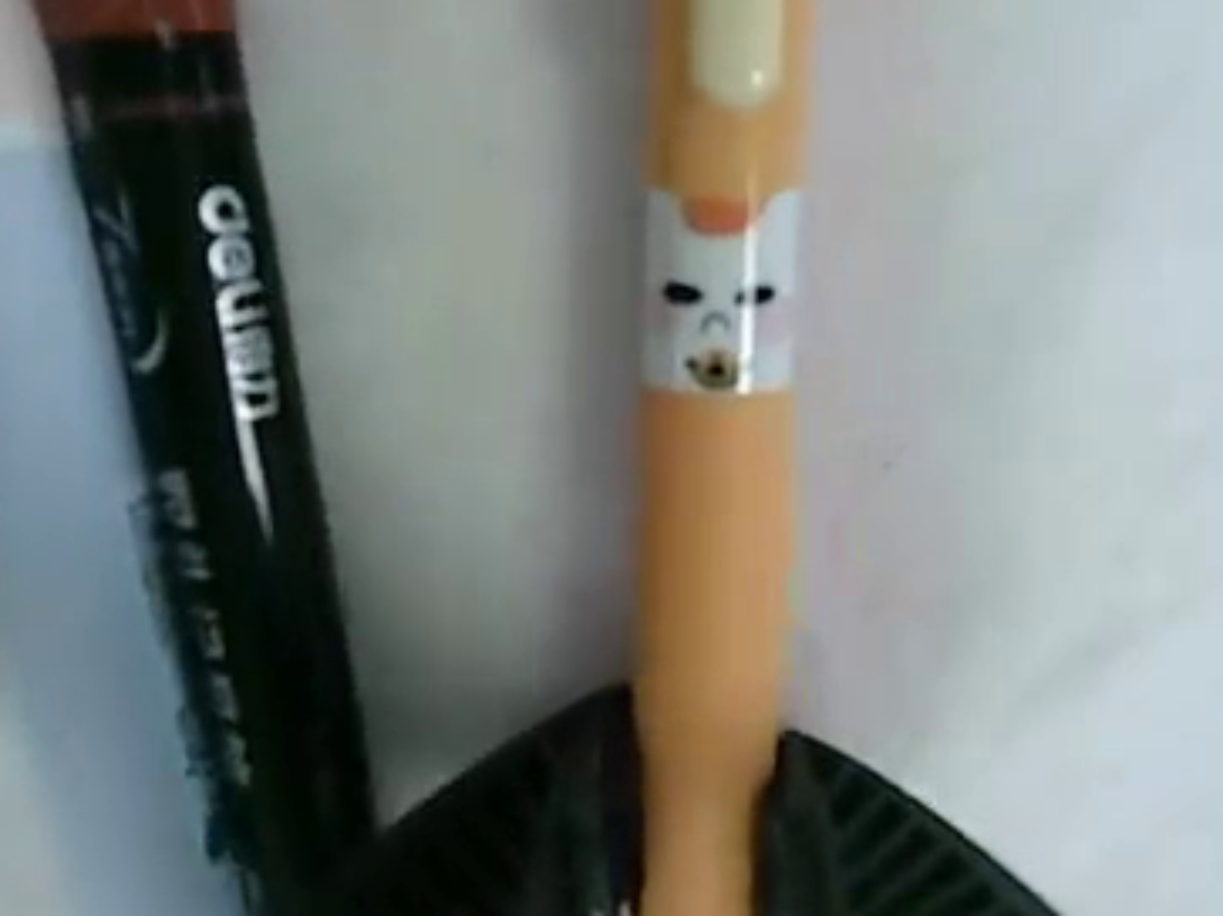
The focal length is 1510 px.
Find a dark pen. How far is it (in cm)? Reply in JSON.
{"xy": [200, 351], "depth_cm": 12.0}
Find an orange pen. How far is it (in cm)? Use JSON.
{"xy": [715, 382], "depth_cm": 12.5}
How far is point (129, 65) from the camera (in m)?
0.11
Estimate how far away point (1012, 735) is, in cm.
14.8
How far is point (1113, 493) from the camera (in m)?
0.14
